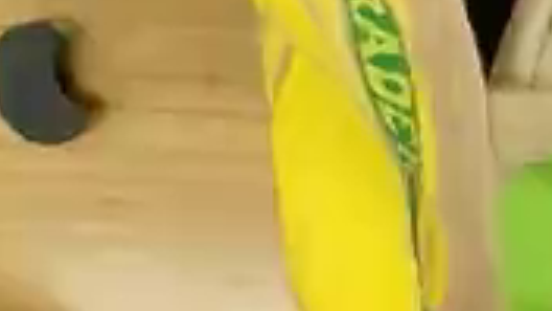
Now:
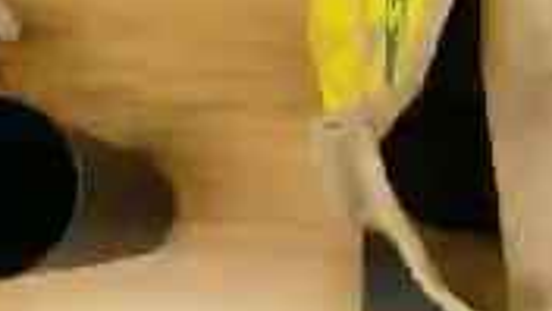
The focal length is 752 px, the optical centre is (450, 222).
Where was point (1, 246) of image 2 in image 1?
out of view
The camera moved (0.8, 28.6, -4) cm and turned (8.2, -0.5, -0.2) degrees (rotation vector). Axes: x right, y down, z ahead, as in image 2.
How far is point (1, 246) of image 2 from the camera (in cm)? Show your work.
Match in image 1: out of view, so can't triangulate
Depth by eye ≈ 39.3 cm
